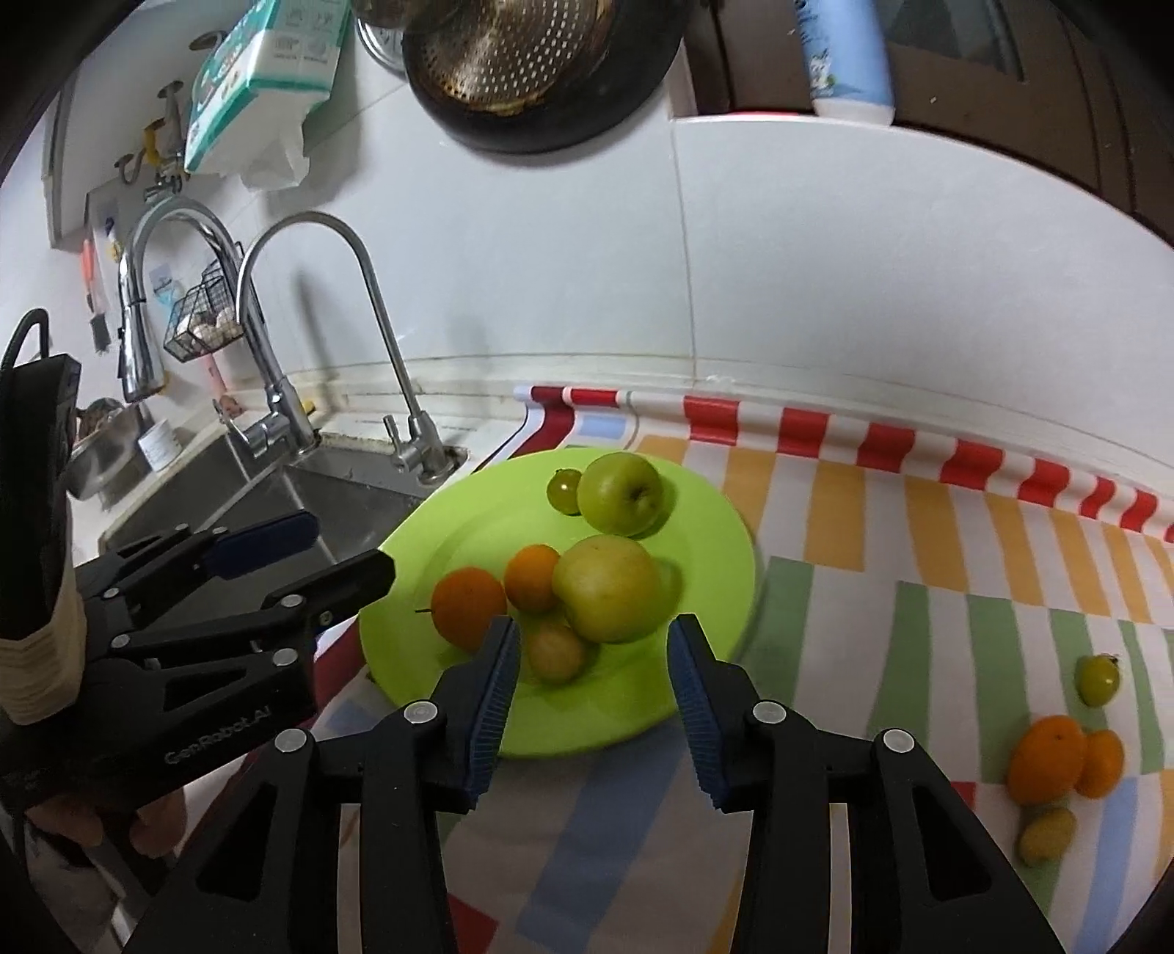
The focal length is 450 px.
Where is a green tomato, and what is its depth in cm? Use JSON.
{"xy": [564, 485], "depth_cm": 28.3}
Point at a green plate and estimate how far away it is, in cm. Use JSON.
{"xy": [478, 521], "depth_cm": 29.5}
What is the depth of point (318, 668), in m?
0.220
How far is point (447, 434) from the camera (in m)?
0.435
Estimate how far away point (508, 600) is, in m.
0.229
